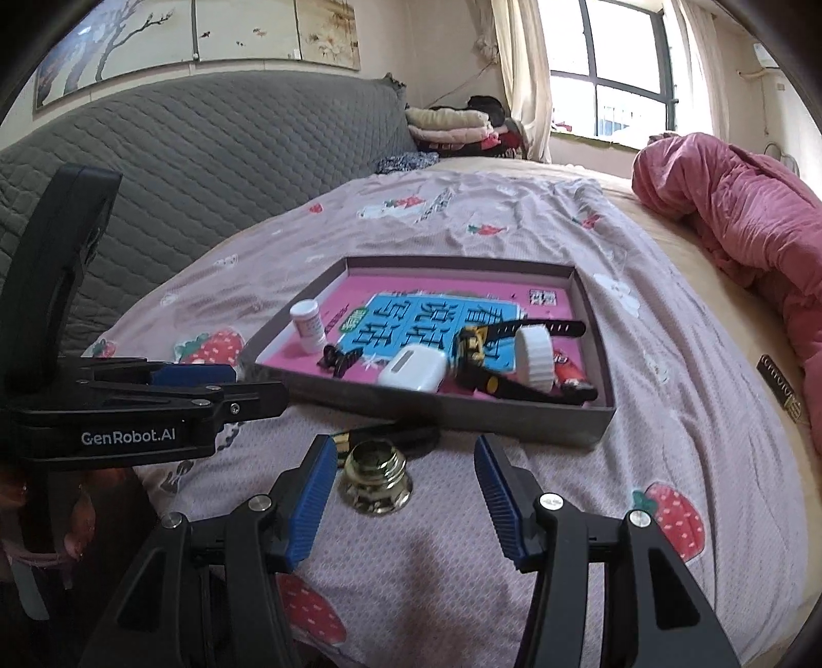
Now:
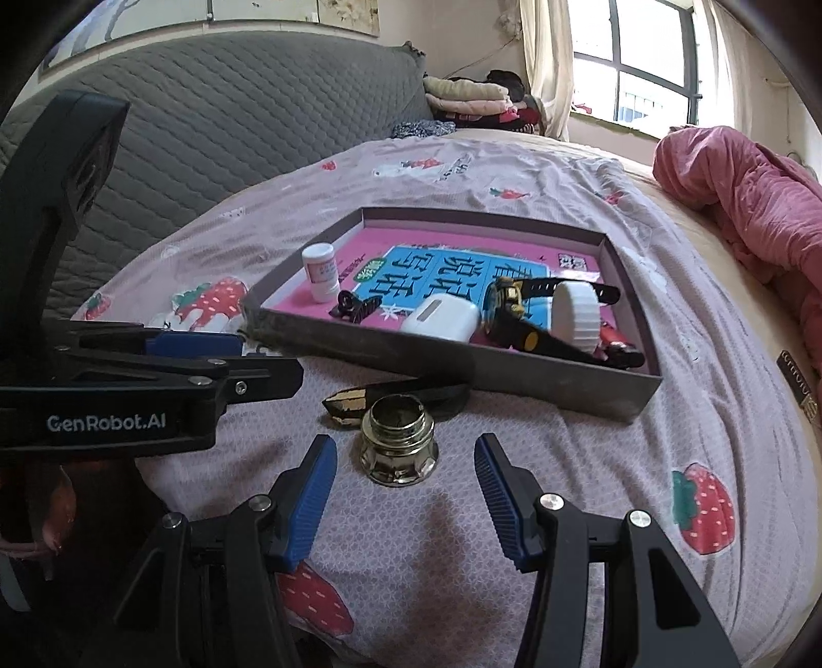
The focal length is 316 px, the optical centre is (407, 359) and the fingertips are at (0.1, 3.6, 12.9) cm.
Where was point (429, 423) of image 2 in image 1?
[400, 462]
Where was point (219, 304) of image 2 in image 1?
[218, 355]
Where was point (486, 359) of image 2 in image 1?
[452, 404]
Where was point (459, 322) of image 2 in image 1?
[428, 372]
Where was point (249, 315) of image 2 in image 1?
[246, 369]
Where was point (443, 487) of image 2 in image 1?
[416, 515]
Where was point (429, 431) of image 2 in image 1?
[401, 469]
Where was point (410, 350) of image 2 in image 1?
[386, 398]
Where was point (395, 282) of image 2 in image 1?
[375, 332]
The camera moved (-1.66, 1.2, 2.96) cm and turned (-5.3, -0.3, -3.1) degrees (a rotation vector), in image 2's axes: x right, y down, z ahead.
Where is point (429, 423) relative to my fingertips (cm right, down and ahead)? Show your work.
In image 1: (400, 462)
Lens distortion: small
Corrected for the turn = (400, 462) rotated by (5.3, 0.3, 3.1) degrees = (397, 430)
Shift in x = 397 - 429 = -32 px
Pixels from centre = 397 - 407 = -10 px
Depth = (focal length * move right - pixels from centre * move ahead) / shift = (316 * (-1.66) - (-10) * 2.96) / (-32) = (-524.56 - (-29.6)) / (-32) = -494.96 / (-32) = 15.5 cm
Right of the camera = (x - centre x) * depth / focal length = (429 - 407) * 15.5 / 316 = 1.1 cm
Down from the camera = (y - centre y) * depth / focal length = (423 - 359) * 15.5 / 316 = 3.1 cm
Offset = (right, down, depth) - fingertips = (1.1, 3.1, 15.5) - (0.1, 3.6, 12.9) = (1.0, -0.5, 2.6) cm
If I closed now, would that point be between the fingertips? no
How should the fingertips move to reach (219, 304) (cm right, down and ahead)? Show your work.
In image 1: (218, 355)
Lens distortion: too large to triangulate
Estimated depth: about 28.0 cm
Right of the camera: about -19.5 cm
Down from the camera: about -5.6 cm
Offset = (right, down, depth) - fingertips = (-19.5, -5.6, 28.0) - (0.1, 3.6, 12.9) = (-19.6, -9.2, 15.1) cm
If I closed now, would that point be between the fingertips? no
